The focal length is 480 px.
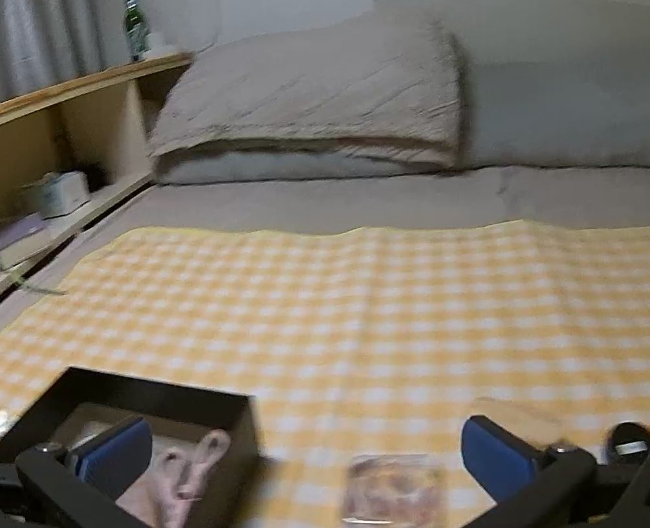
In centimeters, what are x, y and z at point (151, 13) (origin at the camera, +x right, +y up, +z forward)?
(-53.2, 79.5, 129.6)

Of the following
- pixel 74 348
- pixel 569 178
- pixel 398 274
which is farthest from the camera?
pixel 569 178

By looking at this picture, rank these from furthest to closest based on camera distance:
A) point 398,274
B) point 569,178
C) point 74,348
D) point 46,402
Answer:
point 569,178 → point 398,274 → point 74,348 → point 46,402

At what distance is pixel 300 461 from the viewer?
37.9 centimetres

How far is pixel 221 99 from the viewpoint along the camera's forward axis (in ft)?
3.364

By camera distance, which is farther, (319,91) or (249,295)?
(319,91)

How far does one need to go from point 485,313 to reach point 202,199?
0.693 metres

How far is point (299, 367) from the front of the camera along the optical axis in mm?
499

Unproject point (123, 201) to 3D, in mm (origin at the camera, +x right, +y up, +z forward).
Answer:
(-466, 150, 1045)

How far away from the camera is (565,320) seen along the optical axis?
1.632 feet

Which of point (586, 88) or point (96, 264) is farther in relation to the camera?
point (586, 88)

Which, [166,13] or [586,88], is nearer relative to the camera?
[586,88]

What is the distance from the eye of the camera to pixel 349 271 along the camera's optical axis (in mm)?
669

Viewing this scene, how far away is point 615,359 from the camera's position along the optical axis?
0.427 meters

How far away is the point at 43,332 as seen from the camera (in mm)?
581

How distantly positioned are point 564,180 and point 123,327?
0.854 metres

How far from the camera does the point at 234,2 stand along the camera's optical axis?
125.6 cm

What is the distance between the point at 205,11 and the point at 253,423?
131.1 centimetres

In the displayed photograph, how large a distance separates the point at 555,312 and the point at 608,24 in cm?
105.9

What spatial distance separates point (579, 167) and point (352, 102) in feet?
1.721

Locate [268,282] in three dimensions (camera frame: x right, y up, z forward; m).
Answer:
(-0.080, -0.025, 0.678)

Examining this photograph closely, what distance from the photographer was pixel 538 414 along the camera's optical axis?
0.354 meters

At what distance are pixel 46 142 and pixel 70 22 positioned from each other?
0.447 m
